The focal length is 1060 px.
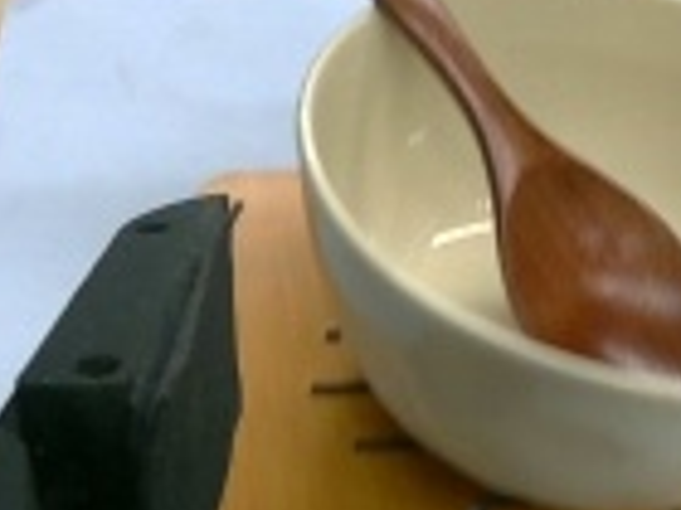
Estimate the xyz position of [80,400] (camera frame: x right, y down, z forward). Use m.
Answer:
(-0.017, 0.010, 0.073)

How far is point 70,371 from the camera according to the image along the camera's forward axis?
0.244 feet

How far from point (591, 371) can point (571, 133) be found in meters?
0.111

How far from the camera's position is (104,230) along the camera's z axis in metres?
0.263

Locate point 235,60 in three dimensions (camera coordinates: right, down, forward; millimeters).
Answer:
(-32, -60, 322)

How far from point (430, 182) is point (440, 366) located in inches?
3.18

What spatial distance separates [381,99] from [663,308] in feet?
0.234

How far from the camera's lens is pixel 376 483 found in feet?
0.693

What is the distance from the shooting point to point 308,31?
0.336m

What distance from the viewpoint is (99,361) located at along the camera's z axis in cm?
7.6

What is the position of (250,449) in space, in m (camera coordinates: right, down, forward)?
(-0.018, 0.039, 0.215)

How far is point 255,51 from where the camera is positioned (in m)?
0.326

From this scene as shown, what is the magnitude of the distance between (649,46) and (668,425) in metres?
0.112

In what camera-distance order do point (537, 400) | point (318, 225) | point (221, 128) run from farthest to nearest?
point (221, 128) > point (318, 225) > point (537, 400)

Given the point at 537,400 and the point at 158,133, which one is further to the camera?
the point at 158,133

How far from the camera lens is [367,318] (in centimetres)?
17.6

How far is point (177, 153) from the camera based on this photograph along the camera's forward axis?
0.942 feet

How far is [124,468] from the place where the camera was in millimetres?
74

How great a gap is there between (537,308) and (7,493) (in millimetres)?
150

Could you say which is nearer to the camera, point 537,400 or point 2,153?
point 537,400

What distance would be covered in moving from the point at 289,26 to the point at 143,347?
27.3 centimetres

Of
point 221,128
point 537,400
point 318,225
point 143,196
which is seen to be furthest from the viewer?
point 221,128
